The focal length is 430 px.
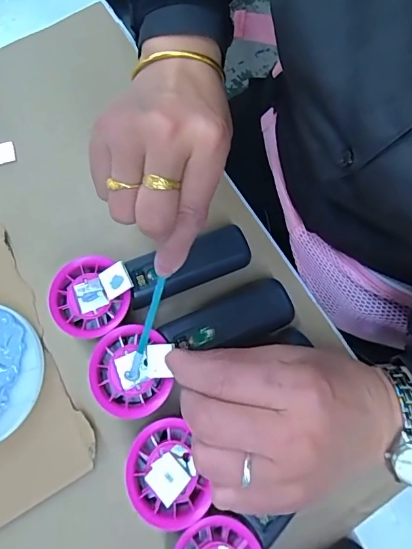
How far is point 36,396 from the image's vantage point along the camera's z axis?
0.347m

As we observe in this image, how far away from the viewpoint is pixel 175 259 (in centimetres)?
26.1

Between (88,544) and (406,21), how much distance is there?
37.5 centimetres

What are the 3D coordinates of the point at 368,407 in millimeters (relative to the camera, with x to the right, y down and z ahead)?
(92, 69, 281)

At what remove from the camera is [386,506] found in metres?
0.359

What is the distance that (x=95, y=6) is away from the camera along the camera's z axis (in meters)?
0.404

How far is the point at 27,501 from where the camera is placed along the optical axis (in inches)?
13.32

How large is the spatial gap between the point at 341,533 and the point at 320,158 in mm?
258

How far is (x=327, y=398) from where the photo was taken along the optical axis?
250mm

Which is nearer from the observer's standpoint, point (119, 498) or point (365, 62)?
point (365, 62)

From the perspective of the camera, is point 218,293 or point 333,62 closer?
point 333,62

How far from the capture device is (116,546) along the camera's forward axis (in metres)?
0.340

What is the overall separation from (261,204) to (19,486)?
335 millimetres

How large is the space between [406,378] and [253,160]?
269 mm

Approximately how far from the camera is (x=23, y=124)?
1.242 feet

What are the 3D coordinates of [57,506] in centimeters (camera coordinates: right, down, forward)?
(-10.6, 15.2, 33.9)

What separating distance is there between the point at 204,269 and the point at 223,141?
5.48 inches

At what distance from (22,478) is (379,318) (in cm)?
30.5

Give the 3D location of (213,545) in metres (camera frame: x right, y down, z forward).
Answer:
(0.002, 0.151, 0.300)

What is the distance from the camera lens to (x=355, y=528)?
35.3 cm
